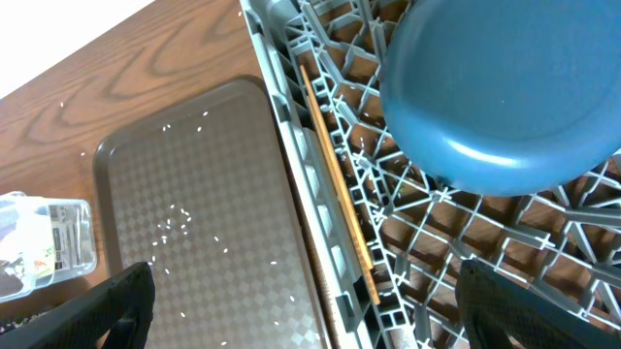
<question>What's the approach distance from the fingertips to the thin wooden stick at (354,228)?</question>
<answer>About 20.5 centimetres.</answer>
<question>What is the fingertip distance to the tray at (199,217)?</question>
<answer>About 35.7 centimetres.</answer>
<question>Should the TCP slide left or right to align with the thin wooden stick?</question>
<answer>Right.</answer>
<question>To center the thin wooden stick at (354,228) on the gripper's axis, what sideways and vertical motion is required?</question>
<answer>Right: 4.8 centimetres and down: 11.9 centimetres.</answer>
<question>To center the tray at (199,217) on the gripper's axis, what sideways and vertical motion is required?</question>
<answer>Left: 14.6 centimetres and down: 15.8 centimetres.</answer>
